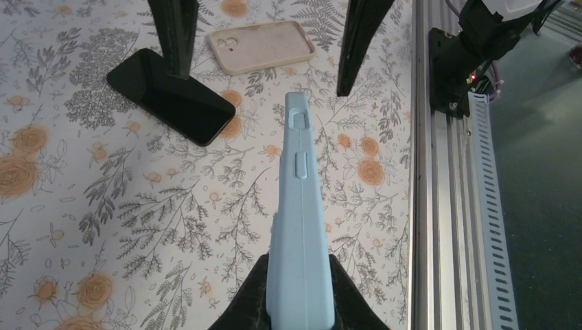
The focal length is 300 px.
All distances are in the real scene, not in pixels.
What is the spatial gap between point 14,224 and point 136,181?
0.354 ft

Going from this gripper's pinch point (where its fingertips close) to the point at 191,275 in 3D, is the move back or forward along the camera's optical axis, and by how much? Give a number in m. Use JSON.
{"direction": "forward", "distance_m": 0.201}

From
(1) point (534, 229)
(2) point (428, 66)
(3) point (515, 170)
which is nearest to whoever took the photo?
(1) point (534, 229)

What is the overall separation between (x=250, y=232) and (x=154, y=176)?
4.79 inches

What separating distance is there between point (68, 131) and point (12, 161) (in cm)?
5.6

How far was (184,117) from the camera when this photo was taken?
1.174ft

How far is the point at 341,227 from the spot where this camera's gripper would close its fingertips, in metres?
0.276

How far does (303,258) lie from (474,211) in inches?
17.40

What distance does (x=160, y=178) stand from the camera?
0.327 metres

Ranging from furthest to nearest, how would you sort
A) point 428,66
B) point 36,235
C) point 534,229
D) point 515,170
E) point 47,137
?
point 428,66, point 515,170, point 534,229, point 47,137, point 36,235

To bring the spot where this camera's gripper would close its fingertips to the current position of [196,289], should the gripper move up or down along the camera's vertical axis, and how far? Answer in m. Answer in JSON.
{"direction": "down", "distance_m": 0.089}

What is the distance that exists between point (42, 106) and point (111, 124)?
7.3 centimetres

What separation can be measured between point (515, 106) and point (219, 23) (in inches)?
21.46

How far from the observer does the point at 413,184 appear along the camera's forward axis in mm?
419

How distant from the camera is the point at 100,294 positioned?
26.9cm

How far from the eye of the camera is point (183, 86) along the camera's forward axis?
37.4cm

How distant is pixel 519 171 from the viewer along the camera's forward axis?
47.9cm

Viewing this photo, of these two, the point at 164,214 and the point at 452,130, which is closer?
the point at 164,214

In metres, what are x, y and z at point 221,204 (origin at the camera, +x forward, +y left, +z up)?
(0.333, 0.079, -0.045)

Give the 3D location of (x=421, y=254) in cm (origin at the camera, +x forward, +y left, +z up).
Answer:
(37.6, -16.5, -11.4)

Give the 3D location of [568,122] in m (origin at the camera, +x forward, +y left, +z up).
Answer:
(0.571, -0.537, 0.082)

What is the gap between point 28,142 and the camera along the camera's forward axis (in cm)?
30.5

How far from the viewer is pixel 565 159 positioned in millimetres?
522

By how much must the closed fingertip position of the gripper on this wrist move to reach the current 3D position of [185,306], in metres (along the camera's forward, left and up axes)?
(0.189, 0.104, -0.102)

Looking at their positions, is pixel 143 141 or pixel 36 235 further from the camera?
pixel 143 141

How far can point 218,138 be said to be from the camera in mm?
366

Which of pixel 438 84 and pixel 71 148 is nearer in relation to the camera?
pixel 71 148
